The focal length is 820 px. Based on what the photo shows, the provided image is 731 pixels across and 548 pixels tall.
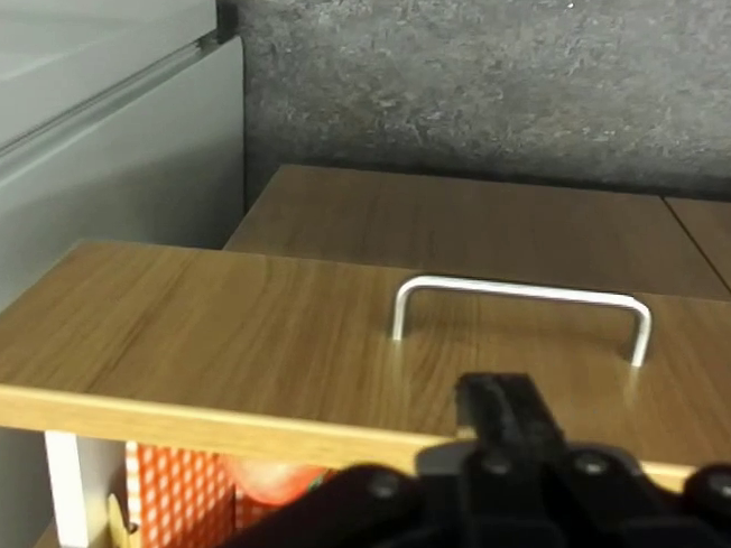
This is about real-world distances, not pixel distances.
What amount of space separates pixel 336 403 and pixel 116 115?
1.523ft

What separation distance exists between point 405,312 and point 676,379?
0.113 m

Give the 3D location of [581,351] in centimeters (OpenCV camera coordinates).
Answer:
(9.2, 3.3, 35.2)

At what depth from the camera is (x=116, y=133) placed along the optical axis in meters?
0.686

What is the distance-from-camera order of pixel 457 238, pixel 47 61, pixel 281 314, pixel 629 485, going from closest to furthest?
pixel 629 485, pixel 281 314, pixel 47 61, pixel 457 238

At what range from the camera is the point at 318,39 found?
1.049m

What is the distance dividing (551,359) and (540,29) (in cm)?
74.5

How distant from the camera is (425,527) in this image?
12.0 cm

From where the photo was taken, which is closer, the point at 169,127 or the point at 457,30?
the point at 169,127

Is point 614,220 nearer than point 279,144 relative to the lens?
Yes

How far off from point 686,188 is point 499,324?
77.7 centimetres

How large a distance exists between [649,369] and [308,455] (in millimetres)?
147

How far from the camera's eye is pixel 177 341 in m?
0.343

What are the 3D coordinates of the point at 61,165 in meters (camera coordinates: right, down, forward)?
(-0.219, -0.078, 0.590)

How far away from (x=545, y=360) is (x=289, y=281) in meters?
0.130

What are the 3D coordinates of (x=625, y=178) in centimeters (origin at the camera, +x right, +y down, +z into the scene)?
(32.7, -11.9, 106.1)

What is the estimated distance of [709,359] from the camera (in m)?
0.351

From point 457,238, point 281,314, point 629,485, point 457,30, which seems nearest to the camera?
point 629,485

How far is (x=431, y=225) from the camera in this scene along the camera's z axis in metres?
0.817

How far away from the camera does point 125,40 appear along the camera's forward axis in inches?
27.39

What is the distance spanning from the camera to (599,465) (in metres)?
0.126

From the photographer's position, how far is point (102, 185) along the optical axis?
670mm

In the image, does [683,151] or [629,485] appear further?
[683,151]
